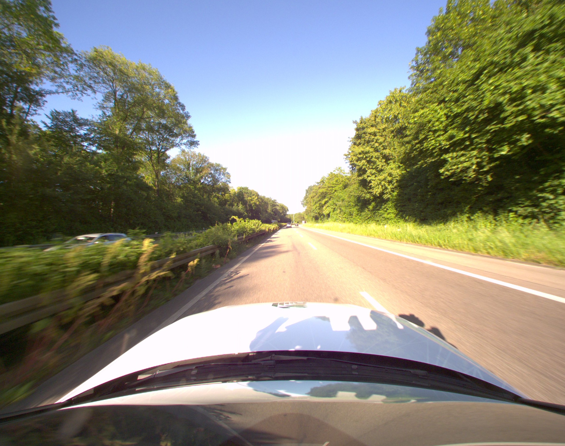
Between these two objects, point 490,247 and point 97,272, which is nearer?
point 97,272

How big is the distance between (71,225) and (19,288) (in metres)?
22.7

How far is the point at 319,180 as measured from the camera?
6254cm

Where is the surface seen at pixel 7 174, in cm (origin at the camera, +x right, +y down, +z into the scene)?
(-1831, -303, 1387)

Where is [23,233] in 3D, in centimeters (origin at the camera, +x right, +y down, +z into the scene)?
(-1875, 83, 1508)

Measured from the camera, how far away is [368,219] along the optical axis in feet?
104

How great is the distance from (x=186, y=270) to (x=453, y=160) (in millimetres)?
14064

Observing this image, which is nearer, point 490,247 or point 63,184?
point 490,247

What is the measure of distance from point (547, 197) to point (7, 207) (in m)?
30.6

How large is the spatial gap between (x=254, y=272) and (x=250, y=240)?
10237 millimetres

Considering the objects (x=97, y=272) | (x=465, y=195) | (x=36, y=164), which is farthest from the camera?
(x=36, y=164)

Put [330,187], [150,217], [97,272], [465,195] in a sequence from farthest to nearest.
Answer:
1. [330,187]
2. [150,217]
3. [465,195]
4. [97,272]

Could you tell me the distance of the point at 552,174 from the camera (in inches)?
381

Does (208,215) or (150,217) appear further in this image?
(208,215)

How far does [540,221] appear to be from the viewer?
1080cm

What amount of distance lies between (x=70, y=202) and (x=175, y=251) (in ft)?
68.1

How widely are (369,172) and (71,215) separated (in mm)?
30331

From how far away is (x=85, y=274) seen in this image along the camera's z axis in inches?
112

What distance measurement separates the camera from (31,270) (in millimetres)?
2468

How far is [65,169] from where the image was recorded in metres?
18.2

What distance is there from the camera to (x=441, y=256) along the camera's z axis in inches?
352

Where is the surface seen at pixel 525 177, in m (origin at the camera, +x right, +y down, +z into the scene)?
(11.77, -2.17, 10.40)

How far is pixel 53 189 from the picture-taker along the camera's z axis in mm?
16308
